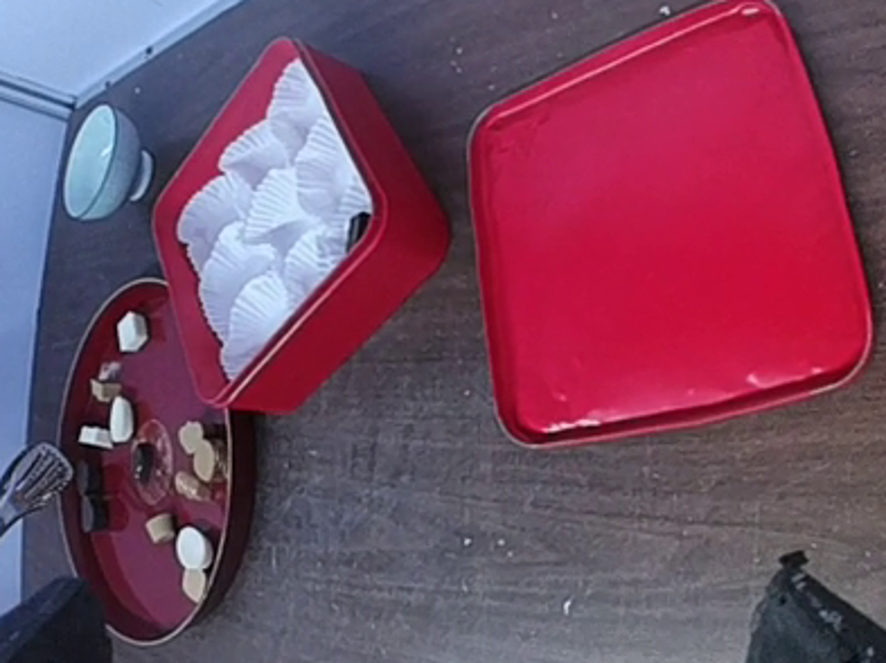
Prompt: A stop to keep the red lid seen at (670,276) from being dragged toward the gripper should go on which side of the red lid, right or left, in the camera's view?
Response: Left.

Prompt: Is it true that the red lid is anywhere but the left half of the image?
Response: Yes.

